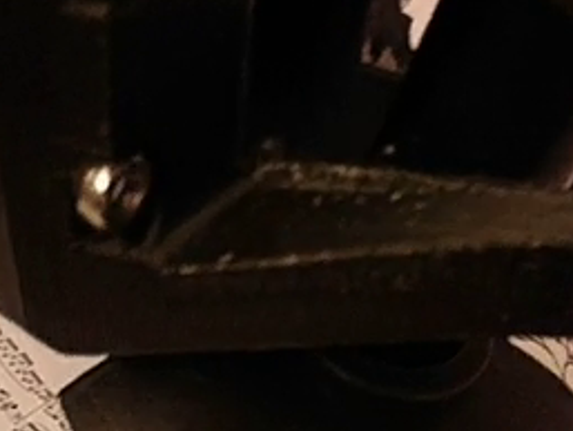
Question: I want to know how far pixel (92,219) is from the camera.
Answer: Looks like 6.1 centimetres.

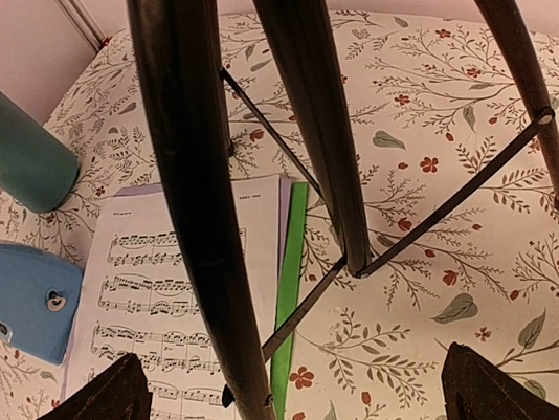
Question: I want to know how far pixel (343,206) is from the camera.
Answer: Looks like 14.3 centimetres.

